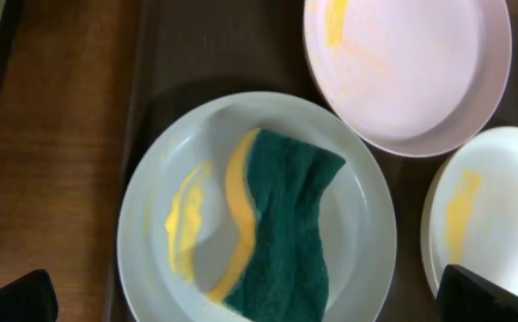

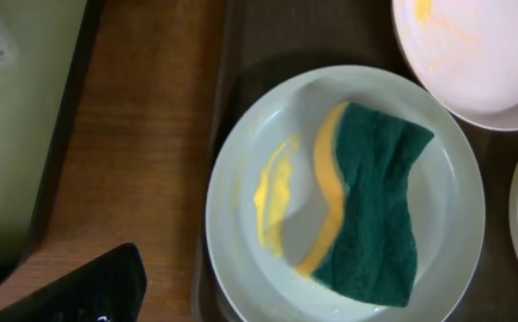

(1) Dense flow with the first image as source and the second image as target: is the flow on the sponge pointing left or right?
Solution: right
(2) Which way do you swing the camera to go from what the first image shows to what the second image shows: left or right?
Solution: left
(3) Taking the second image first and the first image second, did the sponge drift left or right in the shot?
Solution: left
